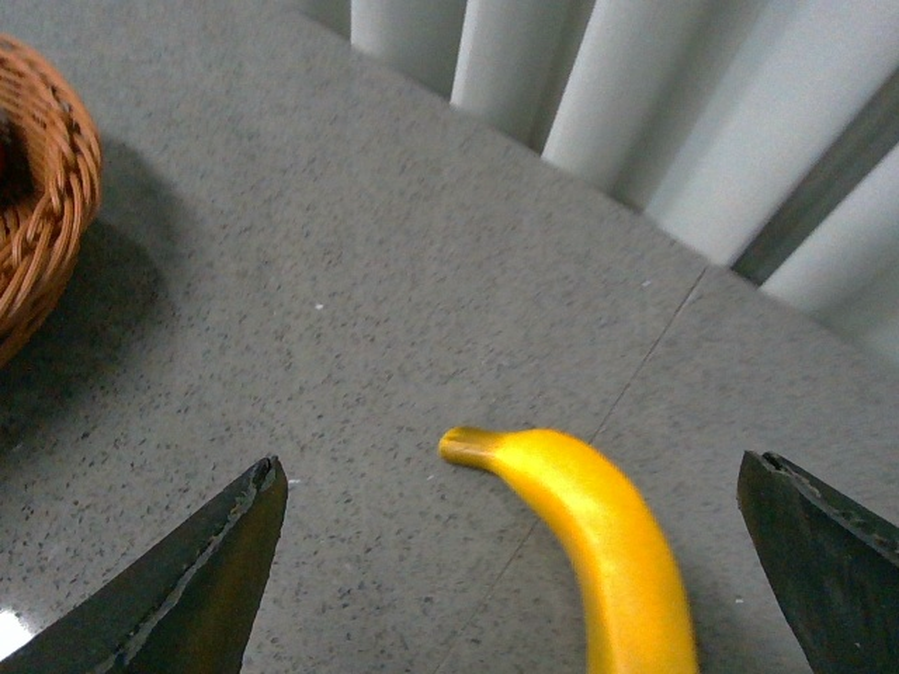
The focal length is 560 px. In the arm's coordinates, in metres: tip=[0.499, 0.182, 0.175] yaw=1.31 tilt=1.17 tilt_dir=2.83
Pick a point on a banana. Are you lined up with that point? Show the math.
Banana: at (638, 624)
Spot straight below the gripper: (421, 626)
Gap right in the picture ≈ 0.075 m
Gap up in the picture ≈ -0.004 m
Picture right, in the arm's axes = (cos(yaw), sin(yaw)) = (cos(1.31), sin(1.31)) = (0.258, 0.966)
Picture up, in the arm's axes = (-sin(yaw), cos(yaw)) = (-0.966, 0.258)
Move = gap right * picture right + gap up * picture up = 0.075 * (0.258, 0.966) + (-0.004) * (-0.966, 0.258) = (0.023, 0.071) m
Target = tip + move = (0.499, 0.182) + (0.023, 0.071) = (0.522, 0.253) m
Length of the move = sqrt(0.023^2 + 0.071^2) = 0.075 m
Lined up (within 0.02 m)? 0.075 >= 0.02, so no
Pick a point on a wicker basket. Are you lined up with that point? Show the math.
Wicker basket: at (51, 141)
Spot straight below the gripper: (421, 626)
Gap right in the picture ≈ -0.187 m
Gap up in the picture ≈ 0.186 m
Picture right, in the arm's axes = (cos(yaw), sin(yaw)) = (cos(1.31), sin(1.31)) = (0.258, 0.966)
Picture up, in the arm's axes = (-sin(yaw), cos(yaw)) = (-0.966, 0.258)
Move = gap right * picture right + gap up * picture up = -0.187 * (0.258, 0.966) + 0.186 * (-0.966, 0.258) = (-0.228, -0.133) m
Target = tip + move = (0.499, 0.182) + (-0.228, -0.133) = (0.271, 0.049) m
Length of the move = sqrt((-0.228)^2 + (-0.133)^2) = 0.264 m
Lined up (within 0.02 m)? 0.264 >= 0.02, so no
